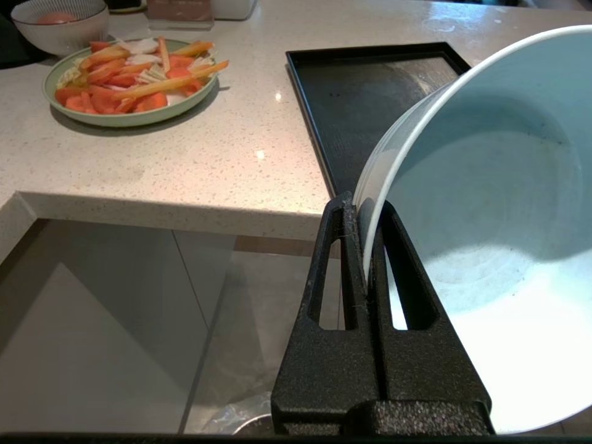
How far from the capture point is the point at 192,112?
0.484m

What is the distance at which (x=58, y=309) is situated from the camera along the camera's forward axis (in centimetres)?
48.5

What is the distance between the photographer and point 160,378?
30.66 inches

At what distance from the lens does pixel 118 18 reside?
2.230ft

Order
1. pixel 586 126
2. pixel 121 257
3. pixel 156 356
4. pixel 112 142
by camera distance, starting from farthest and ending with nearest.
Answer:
pixel 156 356 → pixel 121 257 → pixel 112 142 → pixel 586 126

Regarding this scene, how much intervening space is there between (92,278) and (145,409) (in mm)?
321

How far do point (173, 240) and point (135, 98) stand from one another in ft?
1.259

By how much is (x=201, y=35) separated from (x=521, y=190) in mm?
574

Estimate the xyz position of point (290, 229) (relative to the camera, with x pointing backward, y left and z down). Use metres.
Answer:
(-0.380, 0.004, 0.007)

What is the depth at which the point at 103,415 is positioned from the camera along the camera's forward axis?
1.957 ft

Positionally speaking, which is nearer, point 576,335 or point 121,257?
point 576,335

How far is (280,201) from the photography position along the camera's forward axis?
14.94 inches

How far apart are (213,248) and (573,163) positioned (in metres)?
0.931

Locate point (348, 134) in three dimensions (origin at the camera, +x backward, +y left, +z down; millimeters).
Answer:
(-446, -59, -97)

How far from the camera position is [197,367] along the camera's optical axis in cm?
108.8

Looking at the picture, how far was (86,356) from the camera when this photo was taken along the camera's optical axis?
54.3cm

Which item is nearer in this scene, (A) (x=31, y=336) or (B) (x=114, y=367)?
(A) (x=31, y=336)

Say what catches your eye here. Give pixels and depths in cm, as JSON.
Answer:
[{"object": "dish", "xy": [534, 234], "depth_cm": 20.6}]
